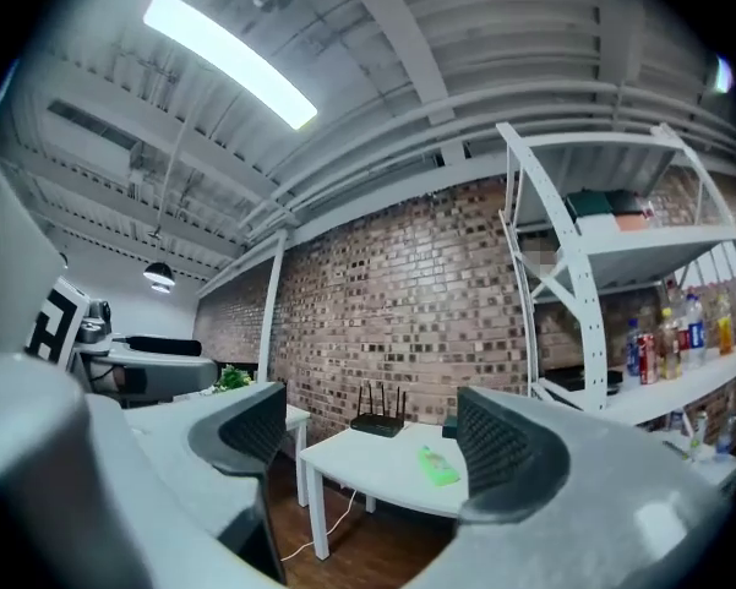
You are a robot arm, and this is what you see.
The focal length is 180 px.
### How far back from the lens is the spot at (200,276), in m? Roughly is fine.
Close to 3.69 metres.

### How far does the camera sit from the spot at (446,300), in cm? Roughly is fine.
Roughly 104 centimetres from the viewpoint.

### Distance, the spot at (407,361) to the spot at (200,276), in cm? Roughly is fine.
They're about 521 centimetres apart.

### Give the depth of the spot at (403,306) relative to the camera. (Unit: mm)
1171 millimetres or so.

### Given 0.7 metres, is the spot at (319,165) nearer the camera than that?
no

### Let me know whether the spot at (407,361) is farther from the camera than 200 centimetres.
no

